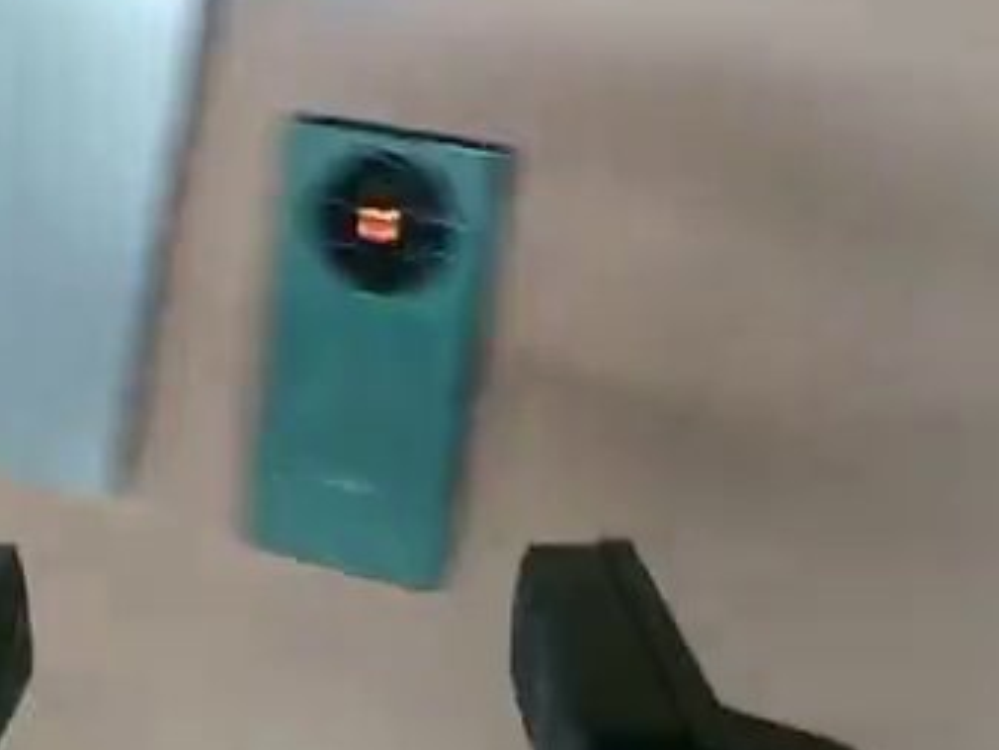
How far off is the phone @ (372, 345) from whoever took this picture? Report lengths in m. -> 0.382 m
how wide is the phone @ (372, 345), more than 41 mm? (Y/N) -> Y
